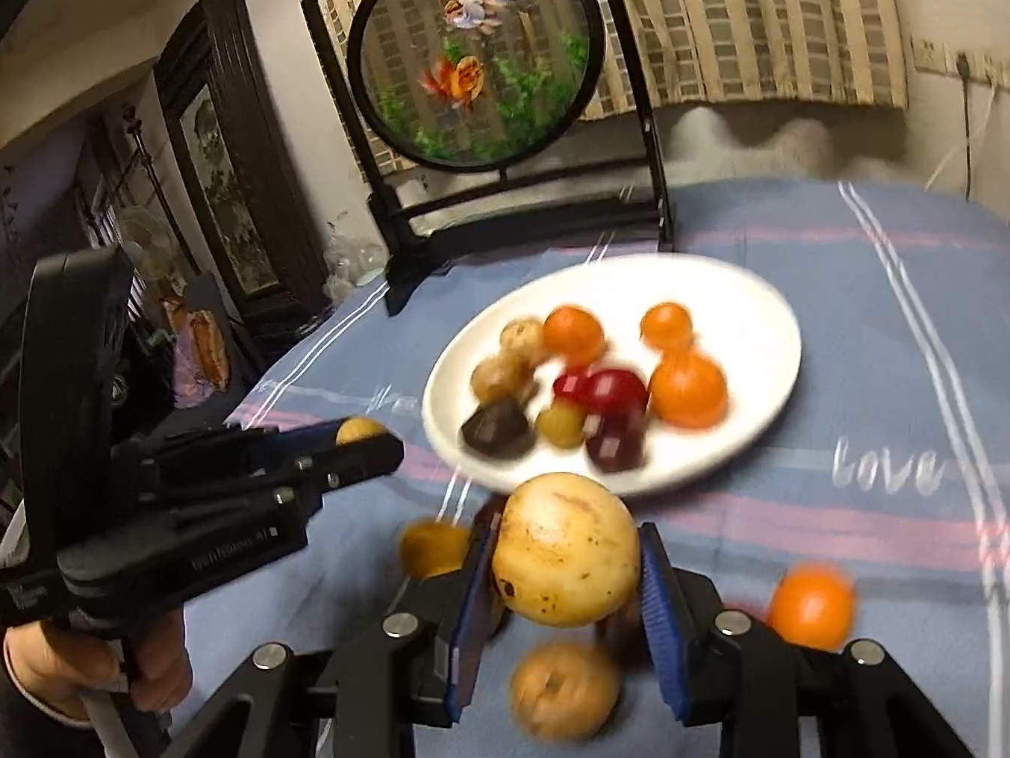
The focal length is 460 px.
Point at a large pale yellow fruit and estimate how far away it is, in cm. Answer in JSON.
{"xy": [568, 548], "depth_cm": 9.8}
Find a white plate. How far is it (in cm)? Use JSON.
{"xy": [746, 325], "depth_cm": 30.2}
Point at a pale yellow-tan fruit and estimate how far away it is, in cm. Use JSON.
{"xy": [564, 690], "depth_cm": 15.1}
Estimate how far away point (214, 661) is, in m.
0.21
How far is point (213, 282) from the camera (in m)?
1.45
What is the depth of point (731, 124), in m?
0.84
